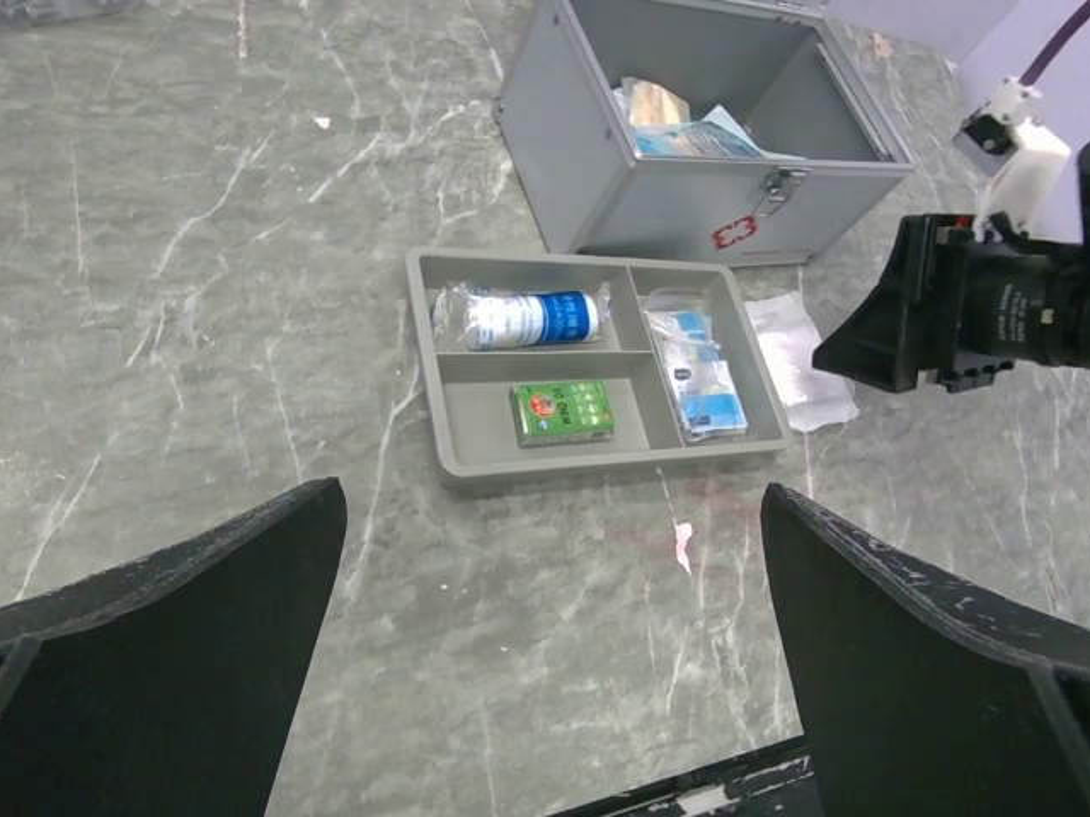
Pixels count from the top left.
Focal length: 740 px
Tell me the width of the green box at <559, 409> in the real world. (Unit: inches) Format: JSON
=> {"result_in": 1.5}
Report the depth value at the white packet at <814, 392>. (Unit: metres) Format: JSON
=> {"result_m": 0.552}
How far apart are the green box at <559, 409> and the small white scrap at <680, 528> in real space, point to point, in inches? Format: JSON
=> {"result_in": 4.2}
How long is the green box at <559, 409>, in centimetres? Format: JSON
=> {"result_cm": 5.9}
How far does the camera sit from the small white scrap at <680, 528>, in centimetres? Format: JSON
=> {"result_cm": 45.5}
